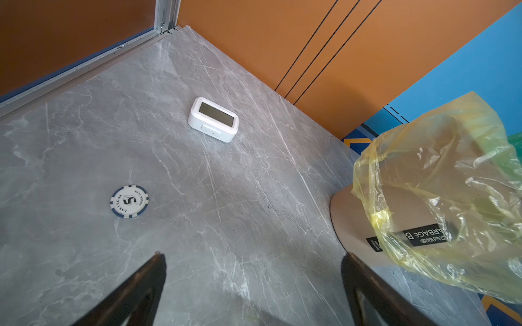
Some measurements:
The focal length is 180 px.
To reach the bagged bin located at <446, 156> from the image centre, should the gripper move towards or away from the image's left edge? Format: JSON
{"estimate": "away from"}
If the gripper's shell got scuffed by the white timer, which side, right or left in the camera's view, would the scuff least likely be on? Format: JSON
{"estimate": "right"}
If the gripper and the white timer were listed in the camera's left-to-right order, would the white timer come last? Format: JSON
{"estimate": "no"}
